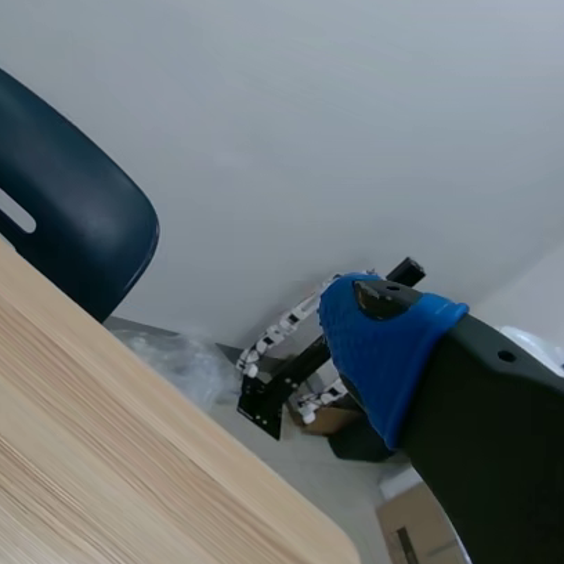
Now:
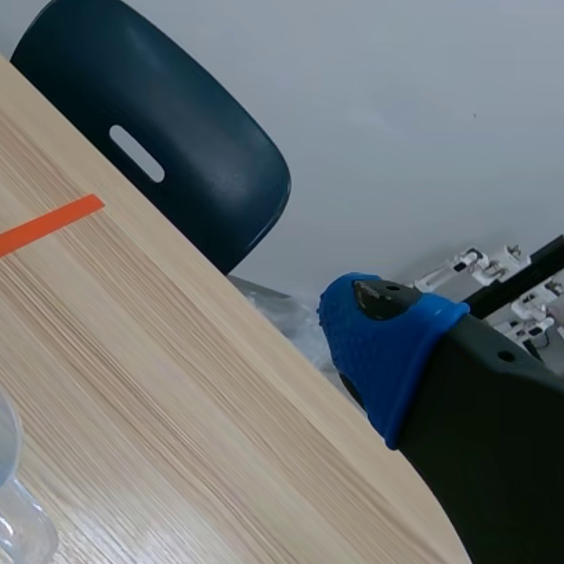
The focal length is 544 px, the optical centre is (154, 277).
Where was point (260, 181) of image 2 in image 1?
[130, 227]
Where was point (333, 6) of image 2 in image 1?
[192, 59]
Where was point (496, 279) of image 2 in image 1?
hidden
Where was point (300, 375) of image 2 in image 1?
[180, 414]
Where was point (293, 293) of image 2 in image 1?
[182, 330]
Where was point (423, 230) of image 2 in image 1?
[294, 260]
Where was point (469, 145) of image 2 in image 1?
[324, 182]
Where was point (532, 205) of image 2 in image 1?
[383, 232]
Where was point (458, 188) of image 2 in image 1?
[319, 220]
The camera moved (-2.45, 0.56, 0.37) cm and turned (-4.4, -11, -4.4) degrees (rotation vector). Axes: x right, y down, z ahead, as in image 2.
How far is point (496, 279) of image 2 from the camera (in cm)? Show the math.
Same point in image 1: hidden, so can't triangulate
Depth ≈ 156.3 cm
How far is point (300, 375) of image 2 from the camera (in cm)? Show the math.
Same point in image 1: (180, 414)
Lens distortion: small
Corrected for the turn = (180, 414) rotated by (4.4, 11, 4.4) degrees = (276, 379)
Disparity in x = 276 - 300 = -24 px
Pixels from centre = 276 - 154 = 122 px
Depth = (focal length * move right - pixels from centre * move ahead) / disparity = (544 * (-2.45) - 122 * 0.37) / (-24) = (-1332.8 - 45.14) / (-24) = -1377.94 / (-24) = 57.4 cm
